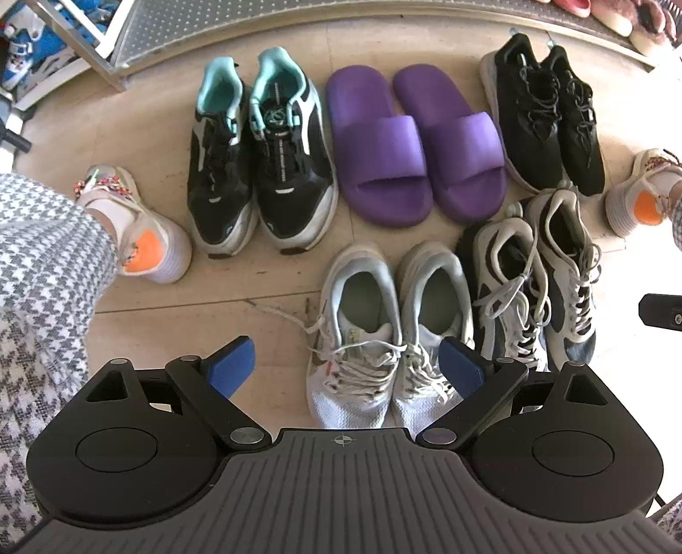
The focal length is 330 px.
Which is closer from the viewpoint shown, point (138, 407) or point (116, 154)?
point (138, 407)

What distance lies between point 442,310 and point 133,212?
37.8 centimetres

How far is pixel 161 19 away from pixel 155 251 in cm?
48.8

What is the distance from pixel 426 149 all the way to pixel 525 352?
0.900 ft

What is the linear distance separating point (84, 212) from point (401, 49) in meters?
0.503

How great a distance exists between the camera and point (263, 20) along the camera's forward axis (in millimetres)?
402

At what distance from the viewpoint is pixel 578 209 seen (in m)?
0.308

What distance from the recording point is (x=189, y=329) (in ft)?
1.348

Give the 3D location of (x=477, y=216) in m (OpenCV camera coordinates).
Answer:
(0.172, -0.076, 0.380)

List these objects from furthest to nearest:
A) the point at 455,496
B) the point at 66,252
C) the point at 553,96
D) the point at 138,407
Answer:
the point at 553,96, the point at 66,252, the point at 138,407, the point at 455,496

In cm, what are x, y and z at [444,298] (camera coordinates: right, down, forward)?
(10.9, 2.3, 33.1)

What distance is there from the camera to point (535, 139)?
34.9cm

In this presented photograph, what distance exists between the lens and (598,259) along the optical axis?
287mm

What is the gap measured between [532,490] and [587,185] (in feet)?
1.571

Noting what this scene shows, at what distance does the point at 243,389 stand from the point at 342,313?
7.24 inches

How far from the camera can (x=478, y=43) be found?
428mm

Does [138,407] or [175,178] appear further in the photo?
[175,178]

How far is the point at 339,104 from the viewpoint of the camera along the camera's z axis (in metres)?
0.396

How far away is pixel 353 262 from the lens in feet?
1.057

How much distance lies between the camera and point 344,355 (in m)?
0.328

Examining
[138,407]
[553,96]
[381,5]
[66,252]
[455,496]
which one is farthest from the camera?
[381,5]

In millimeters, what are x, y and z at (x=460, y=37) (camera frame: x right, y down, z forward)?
(211, -421, 430)
